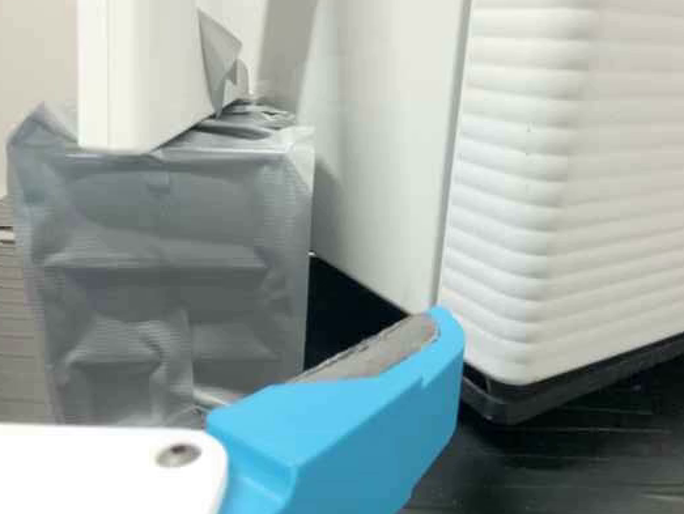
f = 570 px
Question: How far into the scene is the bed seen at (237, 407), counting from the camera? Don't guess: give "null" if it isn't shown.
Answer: null

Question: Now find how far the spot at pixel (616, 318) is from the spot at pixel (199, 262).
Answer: About 144 millimeters

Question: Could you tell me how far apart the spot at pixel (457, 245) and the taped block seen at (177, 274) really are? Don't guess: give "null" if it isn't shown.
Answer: About 95 millimeters

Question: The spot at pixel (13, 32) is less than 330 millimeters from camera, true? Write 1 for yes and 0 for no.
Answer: 0

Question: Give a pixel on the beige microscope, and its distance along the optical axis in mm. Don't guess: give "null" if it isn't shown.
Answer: null

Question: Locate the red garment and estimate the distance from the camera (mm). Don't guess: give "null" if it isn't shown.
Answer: null

